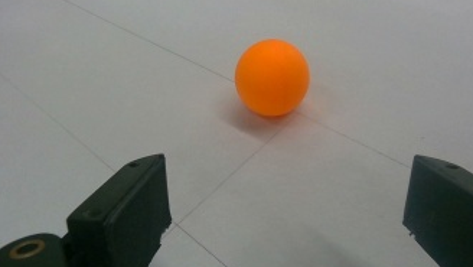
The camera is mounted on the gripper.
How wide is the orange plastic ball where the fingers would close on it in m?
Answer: About 0.038 m.
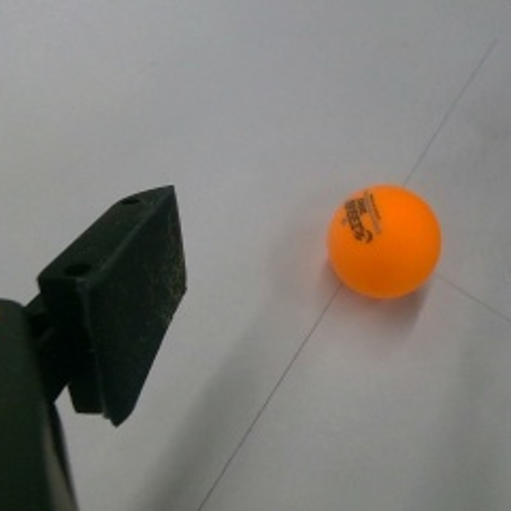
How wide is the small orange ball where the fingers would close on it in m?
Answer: About 0.037 m.
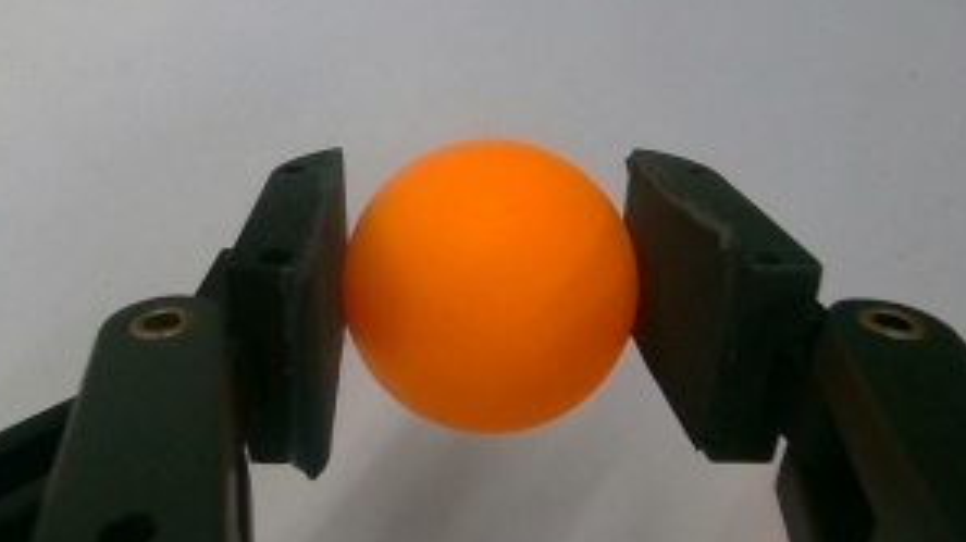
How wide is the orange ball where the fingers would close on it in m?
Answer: About 0.039 m.
